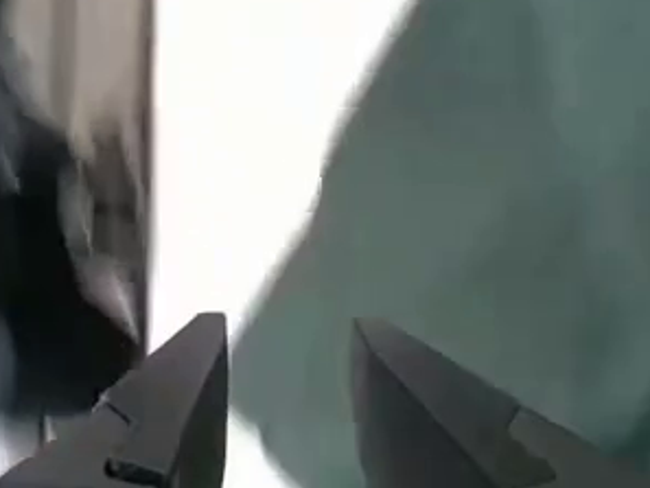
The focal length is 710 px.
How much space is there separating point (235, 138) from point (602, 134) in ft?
0.67

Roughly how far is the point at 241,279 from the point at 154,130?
13.7 cm

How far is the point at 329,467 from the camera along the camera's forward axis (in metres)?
0.32

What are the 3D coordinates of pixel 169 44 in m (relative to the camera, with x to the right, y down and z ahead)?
(-0.103, -0.131, 0.456)

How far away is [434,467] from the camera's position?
0.07 m

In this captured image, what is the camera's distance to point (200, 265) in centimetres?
39.7

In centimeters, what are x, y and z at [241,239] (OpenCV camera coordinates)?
(-4.6, -0.2, 37.9)

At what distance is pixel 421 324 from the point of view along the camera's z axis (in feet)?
0.97

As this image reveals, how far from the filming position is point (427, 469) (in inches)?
3.01

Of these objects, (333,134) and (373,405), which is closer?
(373,405)

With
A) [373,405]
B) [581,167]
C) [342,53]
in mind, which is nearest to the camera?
[373,405]

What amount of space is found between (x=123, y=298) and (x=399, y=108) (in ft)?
0.72

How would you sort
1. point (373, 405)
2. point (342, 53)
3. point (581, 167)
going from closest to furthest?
point (373, 405) < point (581, 167) < point (342, 53)

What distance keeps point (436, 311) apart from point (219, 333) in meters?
0.20

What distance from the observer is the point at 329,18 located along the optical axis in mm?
368

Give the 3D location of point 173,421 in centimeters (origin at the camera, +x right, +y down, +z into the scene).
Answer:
(-1.5, 1.7, 6.9)

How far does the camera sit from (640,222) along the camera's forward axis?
24.5 centimetres

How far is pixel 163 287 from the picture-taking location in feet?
1.35

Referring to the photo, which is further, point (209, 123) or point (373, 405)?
point (209, 123)

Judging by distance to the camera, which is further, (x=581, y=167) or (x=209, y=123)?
(x=209, y=123)

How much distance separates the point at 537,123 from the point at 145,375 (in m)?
0.23

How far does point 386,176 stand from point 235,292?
4.25 inches

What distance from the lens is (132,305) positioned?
42.8 centimetres
